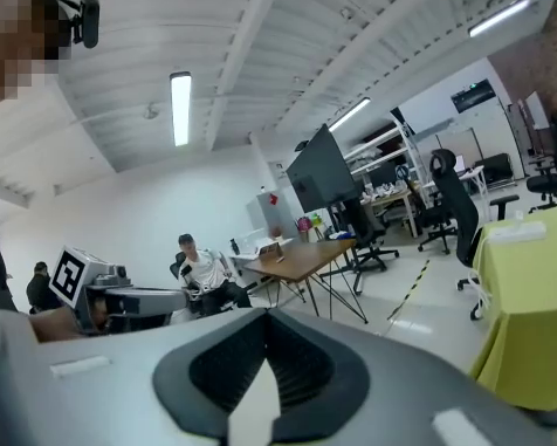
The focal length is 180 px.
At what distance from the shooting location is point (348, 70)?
221.5cm

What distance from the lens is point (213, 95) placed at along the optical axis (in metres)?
1.716

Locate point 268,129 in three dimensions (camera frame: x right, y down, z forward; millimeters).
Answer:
(-197, -1968, 3429)

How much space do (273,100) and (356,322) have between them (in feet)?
10.438

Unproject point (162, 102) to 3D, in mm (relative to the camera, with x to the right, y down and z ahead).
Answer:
(-1336, -1398, 1554)

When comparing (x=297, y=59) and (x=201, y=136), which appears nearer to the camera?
(x=297, y=59)

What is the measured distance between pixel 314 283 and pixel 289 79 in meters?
2.970

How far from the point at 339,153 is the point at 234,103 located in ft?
6.134

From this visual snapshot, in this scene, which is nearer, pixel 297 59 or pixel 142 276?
pixel 297 59

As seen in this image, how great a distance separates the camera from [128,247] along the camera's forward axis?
6.984 feet

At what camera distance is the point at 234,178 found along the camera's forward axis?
3103 millimetres

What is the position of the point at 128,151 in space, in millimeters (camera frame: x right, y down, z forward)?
(-2249, -1070, 2024)

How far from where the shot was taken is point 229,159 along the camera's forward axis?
10.271 feet

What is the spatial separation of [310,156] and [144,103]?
1995 mm

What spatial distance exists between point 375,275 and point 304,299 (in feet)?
2.923

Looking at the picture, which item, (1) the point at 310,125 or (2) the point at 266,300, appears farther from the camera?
(1) the point at 310,125

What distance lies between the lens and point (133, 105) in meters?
1.381

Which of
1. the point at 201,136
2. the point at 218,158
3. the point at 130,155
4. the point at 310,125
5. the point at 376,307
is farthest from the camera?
the point at 310,125

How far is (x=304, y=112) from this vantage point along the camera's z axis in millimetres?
2990

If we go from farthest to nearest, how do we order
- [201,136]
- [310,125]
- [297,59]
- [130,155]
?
[310,125], [201,136], [130,155], [297,59]

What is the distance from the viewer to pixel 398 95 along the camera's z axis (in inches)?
108.91

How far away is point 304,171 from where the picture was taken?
6.673 feet

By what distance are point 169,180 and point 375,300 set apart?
3.262m
